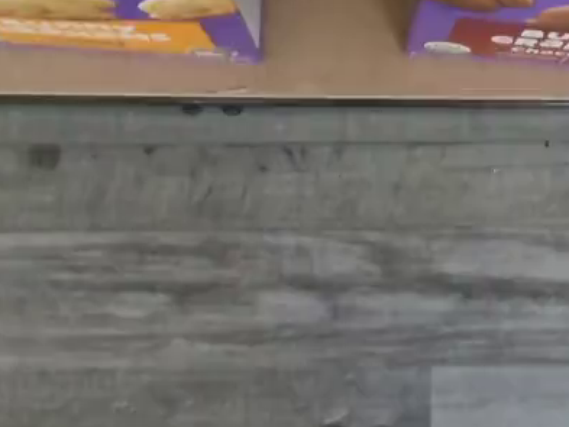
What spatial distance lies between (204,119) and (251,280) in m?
0.092

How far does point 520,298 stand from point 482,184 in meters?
0.066

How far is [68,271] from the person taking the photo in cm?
48.9

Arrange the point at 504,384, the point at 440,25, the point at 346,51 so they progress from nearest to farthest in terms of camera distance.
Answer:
the point at 440,25 < the point at 346,51 < the point at 504,384

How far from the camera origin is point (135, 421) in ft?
1.588

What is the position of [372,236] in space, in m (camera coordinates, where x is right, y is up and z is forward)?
(0.049, -0.013, 0.479)

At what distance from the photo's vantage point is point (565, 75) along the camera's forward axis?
0.405 m

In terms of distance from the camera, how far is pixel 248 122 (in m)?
0.485

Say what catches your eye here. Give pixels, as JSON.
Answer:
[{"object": "orange-yellow band", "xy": [81, 31]}]

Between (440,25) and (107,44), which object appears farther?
(107,44)

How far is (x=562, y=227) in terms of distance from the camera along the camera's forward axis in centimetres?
47.2

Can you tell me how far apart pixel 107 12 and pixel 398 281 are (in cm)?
22.7

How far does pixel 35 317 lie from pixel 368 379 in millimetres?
183

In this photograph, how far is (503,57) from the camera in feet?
1.272

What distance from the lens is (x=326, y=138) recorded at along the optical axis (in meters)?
0.482

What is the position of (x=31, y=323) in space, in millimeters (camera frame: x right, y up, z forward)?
(-135, -59, 489)

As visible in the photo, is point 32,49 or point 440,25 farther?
point 32,49

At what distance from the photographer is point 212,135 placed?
0.486 meters
